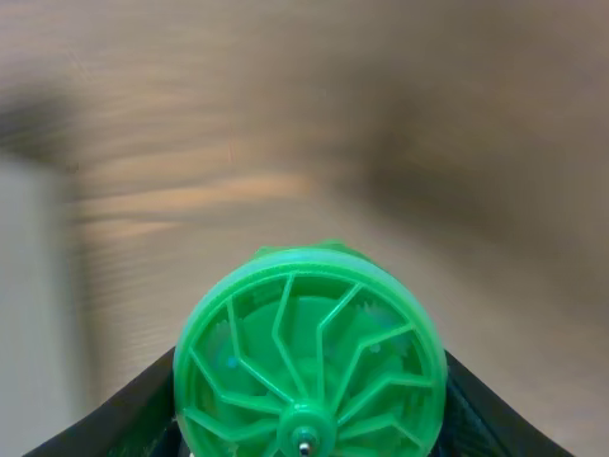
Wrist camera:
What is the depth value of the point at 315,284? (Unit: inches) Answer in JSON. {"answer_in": 2.9}
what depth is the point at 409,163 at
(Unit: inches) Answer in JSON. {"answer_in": 9.2}
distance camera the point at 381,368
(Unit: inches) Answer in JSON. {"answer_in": 2.9}
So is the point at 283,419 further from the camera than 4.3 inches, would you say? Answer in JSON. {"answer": false}
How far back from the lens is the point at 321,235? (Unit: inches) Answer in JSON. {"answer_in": 9.4}
